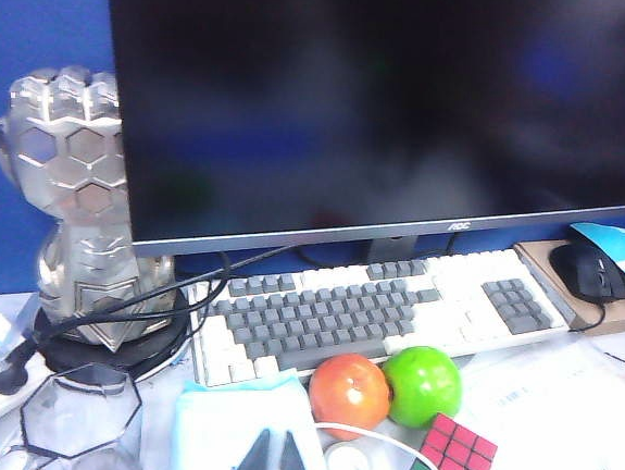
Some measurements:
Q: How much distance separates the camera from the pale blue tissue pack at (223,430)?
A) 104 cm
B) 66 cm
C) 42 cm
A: C) 42 cm
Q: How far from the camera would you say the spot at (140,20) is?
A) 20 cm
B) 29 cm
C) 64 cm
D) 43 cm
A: B) 29 cm
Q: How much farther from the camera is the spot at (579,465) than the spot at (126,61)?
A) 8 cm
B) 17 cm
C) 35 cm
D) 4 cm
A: B) 17 cm
